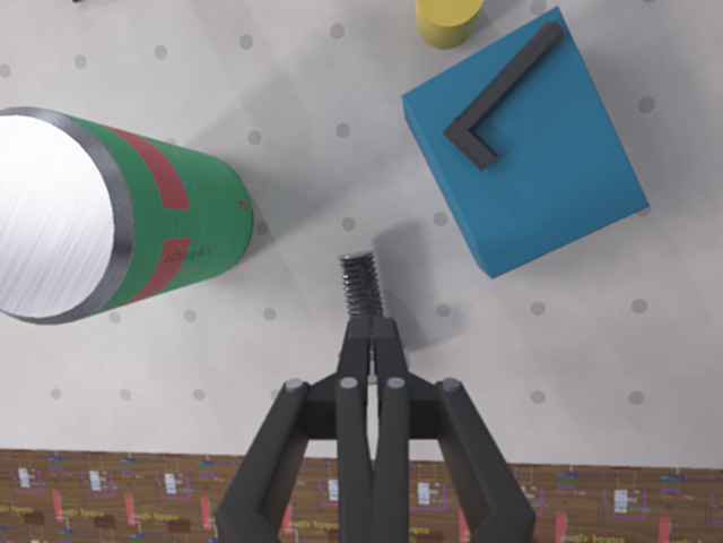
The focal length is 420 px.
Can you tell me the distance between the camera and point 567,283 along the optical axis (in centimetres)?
22.2

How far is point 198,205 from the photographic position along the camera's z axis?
17.7cm

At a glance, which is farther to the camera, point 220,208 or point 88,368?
point 88,368

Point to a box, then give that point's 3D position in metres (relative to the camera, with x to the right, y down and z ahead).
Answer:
(537, 147), at (0.073, -0.051, 0.172)

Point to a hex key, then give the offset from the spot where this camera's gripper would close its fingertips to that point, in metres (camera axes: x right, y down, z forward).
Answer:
[498, 94], offset (0.050, -0.094, 0.005)

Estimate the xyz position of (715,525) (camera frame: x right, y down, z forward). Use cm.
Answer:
(88.4, 63.3, 103.7)

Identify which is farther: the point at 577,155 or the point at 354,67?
the point at 354,67

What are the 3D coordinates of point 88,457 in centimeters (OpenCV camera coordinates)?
(-83.0, 56.5, 126.3)

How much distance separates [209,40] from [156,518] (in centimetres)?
145.6

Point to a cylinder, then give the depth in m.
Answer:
[446,22], 0.188 m

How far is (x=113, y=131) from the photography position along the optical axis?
5.95 inches

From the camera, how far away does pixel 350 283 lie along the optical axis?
8.35 inches

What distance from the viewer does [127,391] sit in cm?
26.8

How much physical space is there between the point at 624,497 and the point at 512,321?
3.783 feet

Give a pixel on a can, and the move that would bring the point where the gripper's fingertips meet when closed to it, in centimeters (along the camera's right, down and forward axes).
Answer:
(107,216), offset (-8.5, -4.2, -2.6)

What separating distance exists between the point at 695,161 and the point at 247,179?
0.233 meters

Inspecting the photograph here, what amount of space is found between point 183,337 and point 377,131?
6.69 inches

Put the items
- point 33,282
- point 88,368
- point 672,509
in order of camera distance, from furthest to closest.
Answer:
point 672,509 > point 88,368 > point 33,282

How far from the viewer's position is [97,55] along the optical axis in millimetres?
240

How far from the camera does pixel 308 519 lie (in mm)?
1190

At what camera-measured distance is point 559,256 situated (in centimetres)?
22.1

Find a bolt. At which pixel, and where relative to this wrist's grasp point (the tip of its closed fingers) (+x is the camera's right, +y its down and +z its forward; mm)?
[364, 295], offset (-3, -12, 52)
